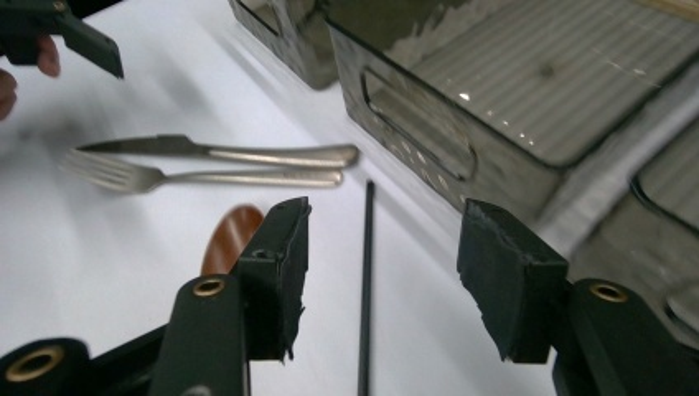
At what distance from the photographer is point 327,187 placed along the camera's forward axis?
0.232 m

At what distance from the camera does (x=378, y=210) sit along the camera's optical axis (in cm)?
21.7

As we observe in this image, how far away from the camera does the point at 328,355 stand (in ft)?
0.585

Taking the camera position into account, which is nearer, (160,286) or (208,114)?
(160,286)

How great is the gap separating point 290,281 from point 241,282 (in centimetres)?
1.2

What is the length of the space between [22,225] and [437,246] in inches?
11.50

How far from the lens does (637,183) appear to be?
0.121 m

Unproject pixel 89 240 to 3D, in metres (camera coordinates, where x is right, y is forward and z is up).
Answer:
(-0.176, 0.241, -0.029)

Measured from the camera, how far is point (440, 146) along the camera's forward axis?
195mm

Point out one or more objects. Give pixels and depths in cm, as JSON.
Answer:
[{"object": "spoon bowl", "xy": [234, 236], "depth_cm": 20.1}]

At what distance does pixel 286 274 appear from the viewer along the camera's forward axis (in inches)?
2.93

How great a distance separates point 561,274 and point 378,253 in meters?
0.136

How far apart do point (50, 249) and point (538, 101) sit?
1.137 ft

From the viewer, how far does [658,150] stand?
207 mm

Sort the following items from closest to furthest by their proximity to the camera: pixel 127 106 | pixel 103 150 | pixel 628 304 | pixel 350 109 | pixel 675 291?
1. pixel 628 304
2. pixel 675 291
3. pixel 350 109
4. pixel 103 150
5. pixel 127 106

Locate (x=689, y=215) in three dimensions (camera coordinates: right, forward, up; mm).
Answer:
(177, 185, -9)

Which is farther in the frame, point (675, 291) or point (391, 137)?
point (391, 137)

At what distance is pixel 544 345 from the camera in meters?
0.075
